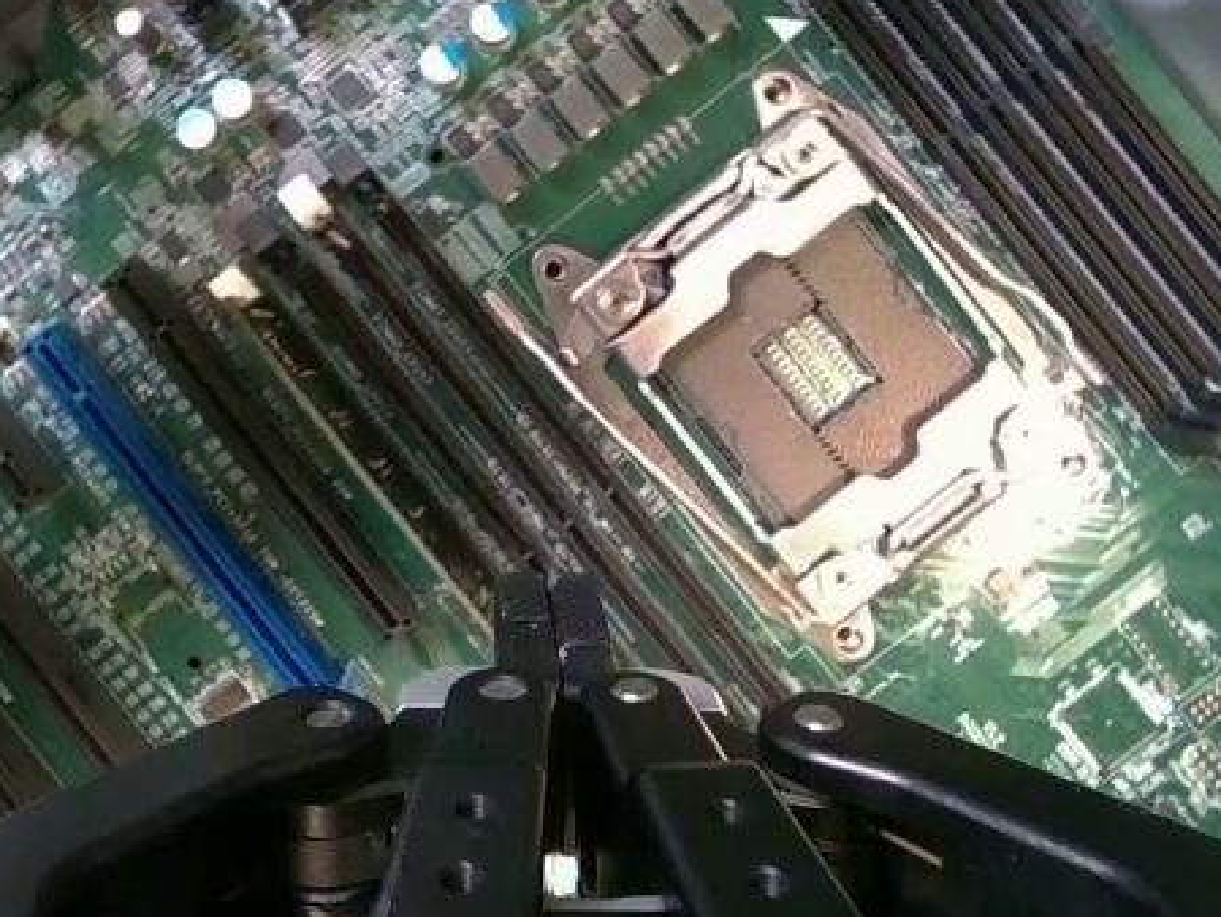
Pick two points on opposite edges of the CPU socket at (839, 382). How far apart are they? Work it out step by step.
Physical span: about 8.5 cm
Opposite edges: (684, 204), (968, 529)
Apparent span = sqrt((968 - 684)^2 + (529 - 204)^2) = 432 px
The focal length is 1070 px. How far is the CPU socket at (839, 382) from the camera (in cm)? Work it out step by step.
Distance = focal length * physical span / apparent span = 1070 * 8.5 / 432 = 21.1 cm
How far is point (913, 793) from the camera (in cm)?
9.2
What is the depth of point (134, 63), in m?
0.216
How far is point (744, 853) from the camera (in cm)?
7.9
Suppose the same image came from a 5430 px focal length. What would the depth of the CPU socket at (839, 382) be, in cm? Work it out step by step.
Distance = focal length * physical span / apparent span = 5430 * 8.5 / 432 = 106.8 cm
